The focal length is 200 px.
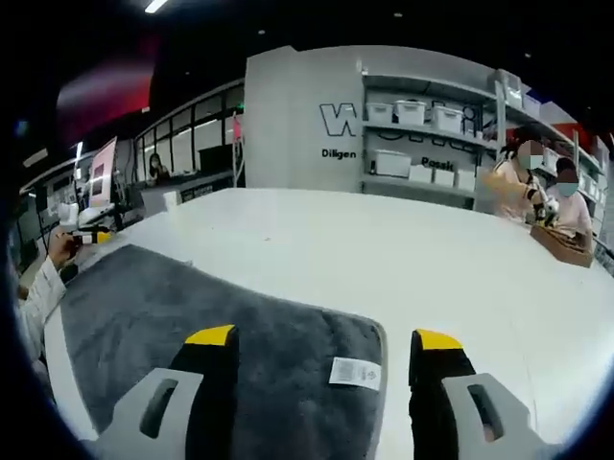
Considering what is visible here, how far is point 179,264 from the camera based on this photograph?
346 mm

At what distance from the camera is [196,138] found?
358.0 cm

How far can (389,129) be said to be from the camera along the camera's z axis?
2078 mm

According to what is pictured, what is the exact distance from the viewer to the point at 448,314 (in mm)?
232

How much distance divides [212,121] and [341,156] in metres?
2.978

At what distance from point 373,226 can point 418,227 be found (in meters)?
0.143

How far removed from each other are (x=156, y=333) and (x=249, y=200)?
0.714 meters

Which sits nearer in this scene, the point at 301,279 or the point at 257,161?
the point at 301,279

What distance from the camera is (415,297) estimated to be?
0.902 feet

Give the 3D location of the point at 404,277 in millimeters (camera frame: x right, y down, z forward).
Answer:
(149, 67, 325)

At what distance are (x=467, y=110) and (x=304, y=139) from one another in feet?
7.440

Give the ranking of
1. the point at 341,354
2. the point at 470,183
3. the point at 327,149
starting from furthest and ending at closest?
1. the point at 327,149
2. the point at 470,183
3. the point at 341,354

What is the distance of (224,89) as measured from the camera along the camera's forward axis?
2.842 m

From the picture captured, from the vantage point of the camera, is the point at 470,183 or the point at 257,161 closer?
the point at 470,183

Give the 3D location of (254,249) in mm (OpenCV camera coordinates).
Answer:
(-136, 23, 422)

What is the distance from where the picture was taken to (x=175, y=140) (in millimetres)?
3789

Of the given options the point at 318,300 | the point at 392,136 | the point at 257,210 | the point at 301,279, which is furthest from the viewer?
the point at 392,136

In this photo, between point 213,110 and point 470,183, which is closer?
point 470,183

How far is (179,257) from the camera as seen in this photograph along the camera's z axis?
1.244 feet

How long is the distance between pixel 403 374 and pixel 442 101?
9.287 feet

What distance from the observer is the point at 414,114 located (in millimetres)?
1476

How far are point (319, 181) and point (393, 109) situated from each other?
137.0 centimetres

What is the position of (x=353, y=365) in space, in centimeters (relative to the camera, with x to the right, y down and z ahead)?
(3.6, 12.9, 17.5)
